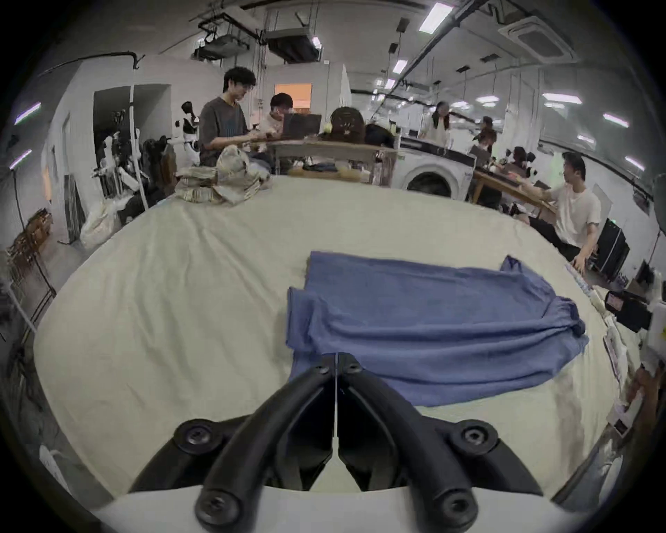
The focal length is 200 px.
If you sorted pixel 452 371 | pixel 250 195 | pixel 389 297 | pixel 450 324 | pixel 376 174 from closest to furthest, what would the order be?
1. pixel 452 371
2. pixel 450 324
3. pixel 389 297
4. pixel 250 195
5. pixel 376 174

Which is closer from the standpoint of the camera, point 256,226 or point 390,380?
point 390,380

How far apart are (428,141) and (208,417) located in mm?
1502

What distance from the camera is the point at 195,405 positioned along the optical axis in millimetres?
136

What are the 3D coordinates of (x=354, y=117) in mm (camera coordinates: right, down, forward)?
(135, -950, 1015)

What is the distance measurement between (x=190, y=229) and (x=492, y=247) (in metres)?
0.827

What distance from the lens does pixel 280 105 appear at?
4.440ft

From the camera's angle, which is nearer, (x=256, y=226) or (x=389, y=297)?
(x=389, y=297)

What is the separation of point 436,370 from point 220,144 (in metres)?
1.562

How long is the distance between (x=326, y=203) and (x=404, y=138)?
2.946 ft

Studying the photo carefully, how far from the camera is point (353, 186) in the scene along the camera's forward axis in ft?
2.644

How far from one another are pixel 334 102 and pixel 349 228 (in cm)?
605.7

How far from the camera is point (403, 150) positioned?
3.512 feet

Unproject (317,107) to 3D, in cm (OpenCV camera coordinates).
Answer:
(-44.5, -459.4, 447.2)

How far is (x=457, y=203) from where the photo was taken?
2.690ft

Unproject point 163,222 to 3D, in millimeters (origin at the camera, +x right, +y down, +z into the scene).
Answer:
(-488, -128, 420)

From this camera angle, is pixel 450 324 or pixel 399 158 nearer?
pixel 450 324

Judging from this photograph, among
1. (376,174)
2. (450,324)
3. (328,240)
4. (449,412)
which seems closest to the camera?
(449,412)

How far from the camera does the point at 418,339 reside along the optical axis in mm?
223

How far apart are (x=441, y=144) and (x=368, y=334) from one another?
4.471ft

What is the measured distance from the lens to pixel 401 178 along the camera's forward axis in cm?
119.6

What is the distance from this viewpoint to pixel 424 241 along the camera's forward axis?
0.446 metres

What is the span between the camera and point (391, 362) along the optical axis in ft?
0.625
